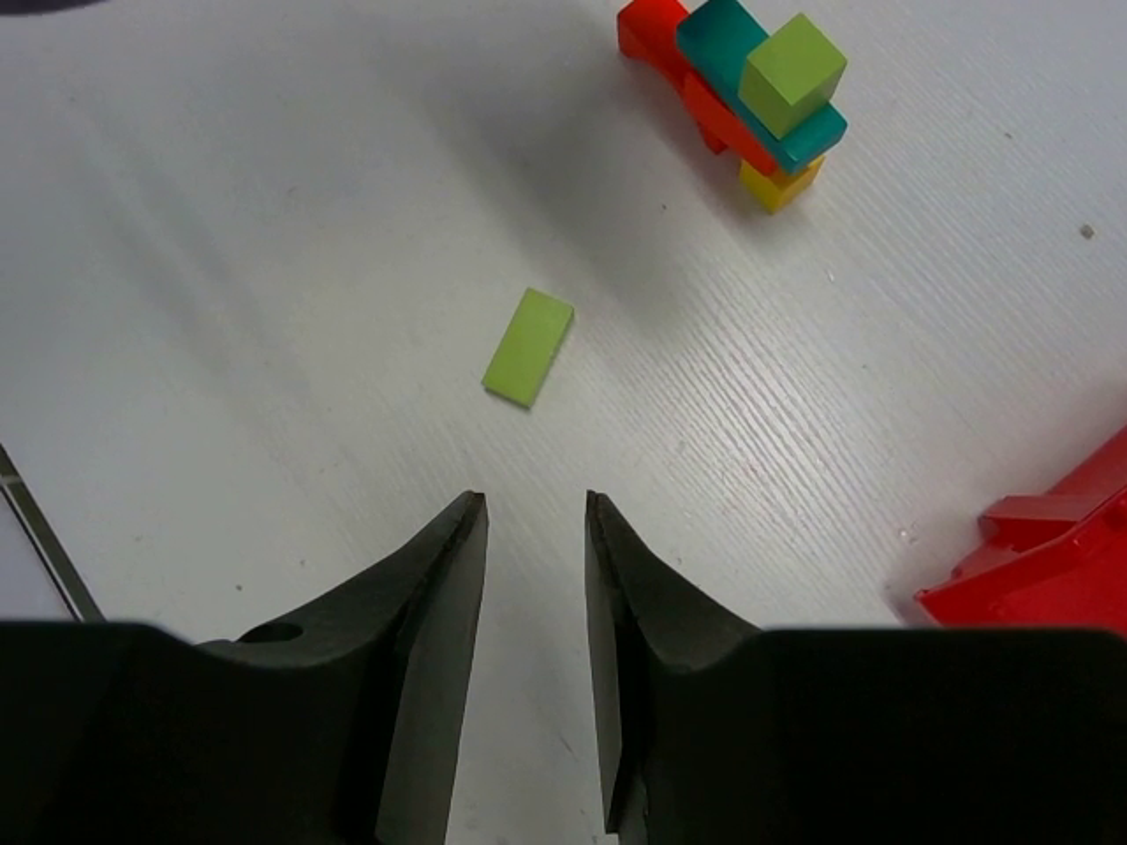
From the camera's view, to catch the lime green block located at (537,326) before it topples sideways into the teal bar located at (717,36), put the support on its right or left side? right
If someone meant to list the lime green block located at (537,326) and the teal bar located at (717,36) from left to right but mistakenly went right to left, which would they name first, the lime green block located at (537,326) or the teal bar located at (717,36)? the teal bar
